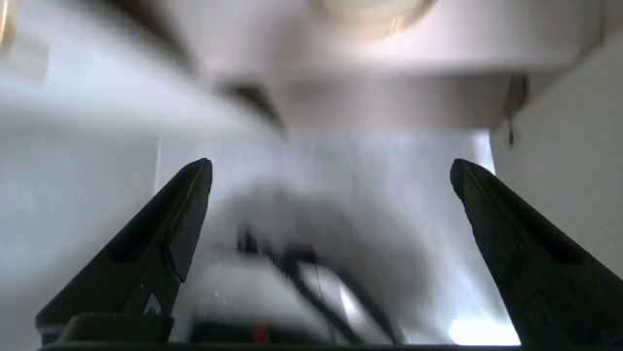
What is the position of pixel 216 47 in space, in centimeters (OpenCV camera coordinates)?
(-11.0, -14.9, 37.5)

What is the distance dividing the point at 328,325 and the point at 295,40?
398 millimetres

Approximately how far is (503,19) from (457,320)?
569 mm

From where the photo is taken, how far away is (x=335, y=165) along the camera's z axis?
74.2cm

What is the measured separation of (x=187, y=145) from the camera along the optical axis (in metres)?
0.862

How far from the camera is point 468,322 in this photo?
0.631 m

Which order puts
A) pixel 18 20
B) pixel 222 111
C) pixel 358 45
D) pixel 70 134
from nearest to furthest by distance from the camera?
pixel 18 20
pixel 358 45
pixel 222 111
pixel 70 134

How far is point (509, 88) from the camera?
438mm

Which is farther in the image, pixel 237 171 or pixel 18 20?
pixel 237 171

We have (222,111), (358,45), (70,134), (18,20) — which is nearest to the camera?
(18,20)

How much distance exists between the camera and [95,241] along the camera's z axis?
72.4 cm

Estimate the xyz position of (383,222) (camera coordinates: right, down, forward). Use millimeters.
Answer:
(161, 107, 699)

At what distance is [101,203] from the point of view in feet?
2.400

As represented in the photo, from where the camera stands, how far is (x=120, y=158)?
77.2 cm

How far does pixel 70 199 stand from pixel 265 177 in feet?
1.354

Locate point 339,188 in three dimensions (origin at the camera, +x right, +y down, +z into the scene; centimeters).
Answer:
(6.8, 3.4, 73.4)

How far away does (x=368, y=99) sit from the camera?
598 mm

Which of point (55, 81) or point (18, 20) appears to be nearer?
point (18, 20)

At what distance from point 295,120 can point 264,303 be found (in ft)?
1.121

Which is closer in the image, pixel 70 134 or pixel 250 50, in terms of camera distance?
pixel 250 50

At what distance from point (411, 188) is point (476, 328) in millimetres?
302

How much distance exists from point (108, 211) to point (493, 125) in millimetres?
825

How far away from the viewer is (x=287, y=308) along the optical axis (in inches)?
19.76
